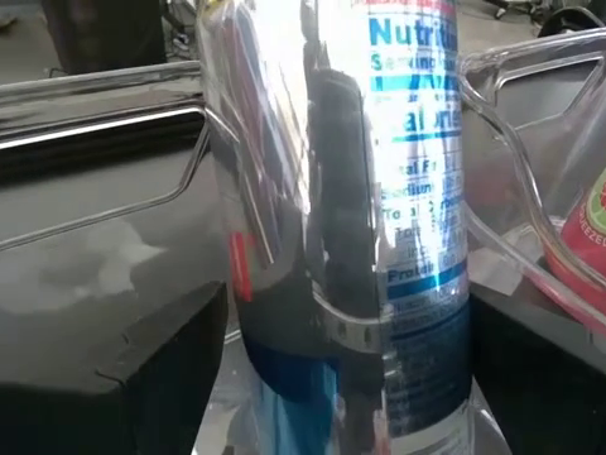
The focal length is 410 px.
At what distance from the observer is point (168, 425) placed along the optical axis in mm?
76

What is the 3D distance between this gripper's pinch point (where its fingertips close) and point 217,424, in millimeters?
70

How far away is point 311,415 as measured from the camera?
0.086 meters

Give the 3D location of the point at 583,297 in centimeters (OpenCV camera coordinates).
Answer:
(12.4, 3.1, 17.9)

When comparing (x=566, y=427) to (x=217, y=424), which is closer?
(x=566, y=427)

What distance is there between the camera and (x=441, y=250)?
83 millimetres

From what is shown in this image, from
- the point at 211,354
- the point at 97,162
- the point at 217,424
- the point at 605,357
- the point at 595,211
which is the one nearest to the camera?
the point at 605,357

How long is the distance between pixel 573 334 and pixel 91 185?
9.83 inches

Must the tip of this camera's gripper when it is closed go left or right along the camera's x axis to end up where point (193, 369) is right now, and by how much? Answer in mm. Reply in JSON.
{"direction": "left", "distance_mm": 34}

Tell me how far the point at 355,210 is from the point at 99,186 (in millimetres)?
214

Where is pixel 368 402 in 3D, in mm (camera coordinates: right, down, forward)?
(13, 36, 84)

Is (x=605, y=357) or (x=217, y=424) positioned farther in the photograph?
(x=217, y=424)

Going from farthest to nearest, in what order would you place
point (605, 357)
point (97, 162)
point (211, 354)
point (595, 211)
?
point (97, 162), point (595, 211), point (211, 354), point (605, 357)

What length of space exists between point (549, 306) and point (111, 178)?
0.251m

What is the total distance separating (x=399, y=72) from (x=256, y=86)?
0.088 ft

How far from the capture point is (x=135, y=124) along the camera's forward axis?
0.264m

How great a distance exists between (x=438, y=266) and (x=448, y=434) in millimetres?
38

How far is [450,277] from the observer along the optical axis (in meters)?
0.085

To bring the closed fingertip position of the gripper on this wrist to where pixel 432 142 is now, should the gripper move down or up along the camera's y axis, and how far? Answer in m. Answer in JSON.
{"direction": "up", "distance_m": 0.037}

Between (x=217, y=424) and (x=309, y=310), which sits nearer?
(x=309, y=310)

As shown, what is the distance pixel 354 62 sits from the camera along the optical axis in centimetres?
7.5

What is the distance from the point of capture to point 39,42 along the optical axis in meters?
2.012

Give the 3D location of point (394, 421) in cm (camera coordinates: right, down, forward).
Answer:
(1.9, 4.0, 8.4)

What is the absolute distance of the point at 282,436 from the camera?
9.0 centimetres

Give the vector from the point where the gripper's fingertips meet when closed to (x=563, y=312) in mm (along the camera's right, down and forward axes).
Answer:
(110, 19, 77)

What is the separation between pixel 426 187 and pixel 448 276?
1.9 centimetres

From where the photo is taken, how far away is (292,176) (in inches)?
3.11
